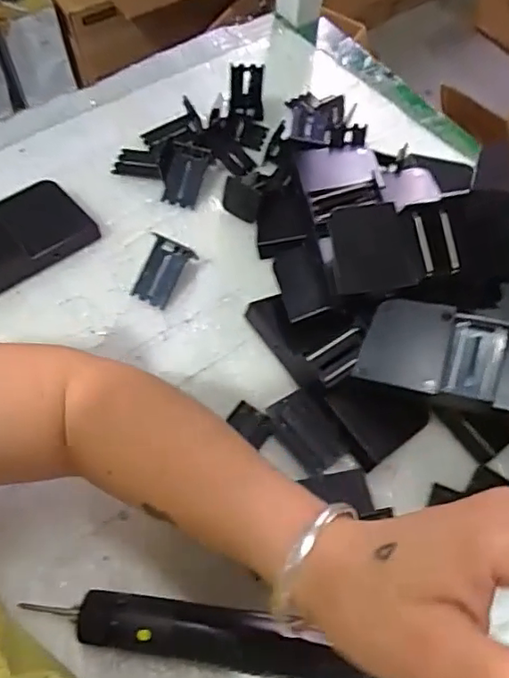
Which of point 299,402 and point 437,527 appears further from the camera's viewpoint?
point 299,402

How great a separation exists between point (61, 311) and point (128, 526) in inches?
7.57

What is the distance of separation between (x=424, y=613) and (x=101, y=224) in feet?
1.518

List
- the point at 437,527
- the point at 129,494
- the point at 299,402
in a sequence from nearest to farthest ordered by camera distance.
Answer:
the point at 437,527, the point at 129,494, the point at 299,402

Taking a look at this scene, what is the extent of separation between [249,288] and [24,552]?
0.272 meters

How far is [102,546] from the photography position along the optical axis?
1.321 ft

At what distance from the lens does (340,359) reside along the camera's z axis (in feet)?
1.491

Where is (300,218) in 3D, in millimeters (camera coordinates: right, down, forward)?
(41, -105, 519)

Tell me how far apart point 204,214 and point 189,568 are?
31.6 centimetres

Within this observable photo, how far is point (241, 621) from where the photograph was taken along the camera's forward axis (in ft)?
1.150

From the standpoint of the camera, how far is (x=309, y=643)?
335 mm

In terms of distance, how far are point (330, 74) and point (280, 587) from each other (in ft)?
1.929

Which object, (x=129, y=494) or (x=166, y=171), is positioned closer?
(x=129, y=494)

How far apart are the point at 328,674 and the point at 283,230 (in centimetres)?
34.9

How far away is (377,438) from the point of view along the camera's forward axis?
17.12 inches

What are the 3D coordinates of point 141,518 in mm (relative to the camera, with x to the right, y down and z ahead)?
(-82, 131, 416)

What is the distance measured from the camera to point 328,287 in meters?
0.460

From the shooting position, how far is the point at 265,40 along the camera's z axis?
2.223 ft

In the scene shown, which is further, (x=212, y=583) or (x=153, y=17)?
(x=153, y=17)

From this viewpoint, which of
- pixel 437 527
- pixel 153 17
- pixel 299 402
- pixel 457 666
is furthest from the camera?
pixel 153 17

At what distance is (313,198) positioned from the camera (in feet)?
1.623

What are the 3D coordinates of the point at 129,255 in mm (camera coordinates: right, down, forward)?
(-111, -74, 526)

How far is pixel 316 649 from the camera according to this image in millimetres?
333
